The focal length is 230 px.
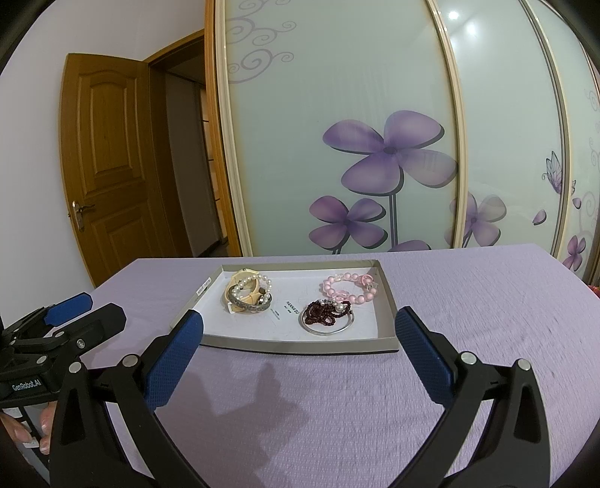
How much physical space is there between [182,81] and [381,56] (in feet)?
7.309

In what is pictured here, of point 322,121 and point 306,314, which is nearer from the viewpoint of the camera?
point 306,314

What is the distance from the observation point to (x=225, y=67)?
622 millimetres

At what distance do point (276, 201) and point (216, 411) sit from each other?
70.6cm

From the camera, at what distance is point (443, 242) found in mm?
761

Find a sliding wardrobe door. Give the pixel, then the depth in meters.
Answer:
[338,131], 0.682 meters

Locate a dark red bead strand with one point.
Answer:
(324, 314)

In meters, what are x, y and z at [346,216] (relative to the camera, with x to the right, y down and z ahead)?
(0.164, -0.095, 0.789)

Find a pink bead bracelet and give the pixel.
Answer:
[347, 291]

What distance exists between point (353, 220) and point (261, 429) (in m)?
0.715

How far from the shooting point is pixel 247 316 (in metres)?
0.324

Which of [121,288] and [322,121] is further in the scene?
[322,121]

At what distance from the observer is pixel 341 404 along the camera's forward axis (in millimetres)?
180

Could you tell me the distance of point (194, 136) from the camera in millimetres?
2151

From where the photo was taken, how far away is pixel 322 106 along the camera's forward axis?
65.5 cm

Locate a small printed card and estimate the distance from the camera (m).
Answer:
(289,308), 0.333 m

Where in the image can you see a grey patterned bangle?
[249,305]

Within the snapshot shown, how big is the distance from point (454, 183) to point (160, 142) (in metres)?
1.982

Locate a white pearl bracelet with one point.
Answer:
(255, 282)

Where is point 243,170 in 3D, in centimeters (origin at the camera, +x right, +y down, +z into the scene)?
(-19.9, -26.0, 77.9)

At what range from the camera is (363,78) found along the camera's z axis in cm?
59.2

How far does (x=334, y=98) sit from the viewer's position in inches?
25.09

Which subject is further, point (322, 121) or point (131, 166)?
point (131, 166)
